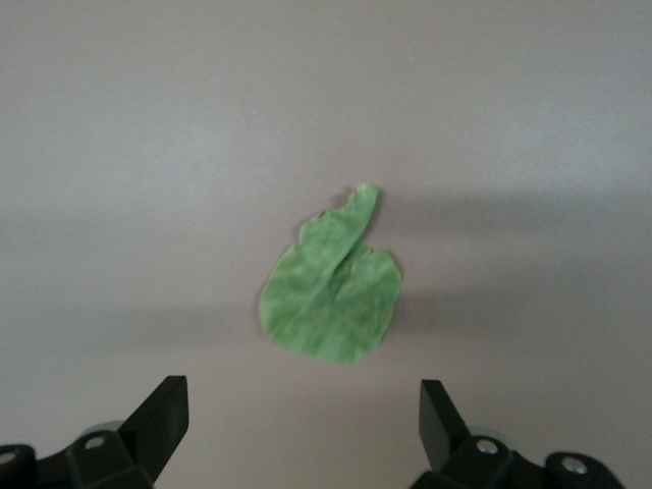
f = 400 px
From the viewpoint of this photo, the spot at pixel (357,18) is 11.2 inches away.
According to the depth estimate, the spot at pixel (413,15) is 11.2 inches from the camera.
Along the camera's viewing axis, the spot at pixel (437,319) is 12.6 inches out.
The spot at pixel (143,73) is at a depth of 11.5 inches.
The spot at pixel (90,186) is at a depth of 12.1 inches.
